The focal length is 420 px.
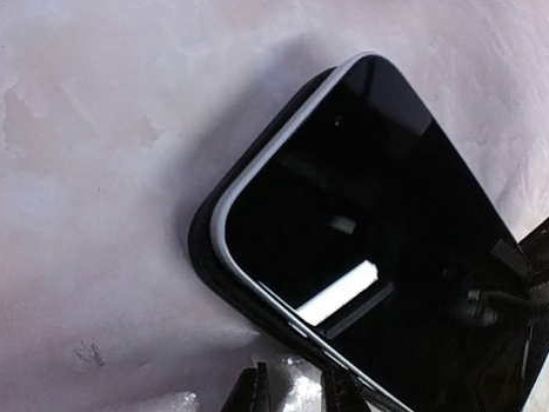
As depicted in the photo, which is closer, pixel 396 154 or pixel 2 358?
pixel 2 358

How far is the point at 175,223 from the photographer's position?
0.098m

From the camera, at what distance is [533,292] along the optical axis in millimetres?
133

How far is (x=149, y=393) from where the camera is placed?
3.46 inches

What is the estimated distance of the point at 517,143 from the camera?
182 mm

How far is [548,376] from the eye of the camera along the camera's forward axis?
169mm

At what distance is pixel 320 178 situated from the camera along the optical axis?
10.1 cm

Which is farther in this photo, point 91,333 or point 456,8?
point 456,8

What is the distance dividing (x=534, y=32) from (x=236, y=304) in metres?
0.266

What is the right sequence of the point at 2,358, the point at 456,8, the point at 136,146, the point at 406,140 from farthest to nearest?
the point at 456,8, the point at 406,140, the point at 136,146, the point at 2,358

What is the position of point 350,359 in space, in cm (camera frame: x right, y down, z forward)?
(1.9, 3.9, 9.9)

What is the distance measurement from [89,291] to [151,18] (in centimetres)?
7.3

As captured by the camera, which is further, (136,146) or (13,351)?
(136,146)

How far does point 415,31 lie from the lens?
0.156 metres

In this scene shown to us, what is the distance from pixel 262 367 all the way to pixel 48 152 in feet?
0.240

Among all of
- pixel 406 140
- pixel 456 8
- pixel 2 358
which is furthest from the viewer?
pixel 456 8

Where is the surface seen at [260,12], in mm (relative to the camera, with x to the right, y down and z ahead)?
(-5, -60, 120)

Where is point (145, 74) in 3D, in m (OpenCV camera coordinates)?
(-0.034, -0.033, 0.100)

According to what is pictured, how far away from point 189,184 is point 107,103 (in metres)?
0.029

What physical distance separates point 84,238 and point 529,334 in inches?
6.36

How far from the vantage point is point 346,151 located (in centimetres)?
10.6

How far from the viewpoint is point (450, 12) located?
174mm

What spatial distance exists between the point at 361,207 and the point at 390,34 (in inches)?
3.23
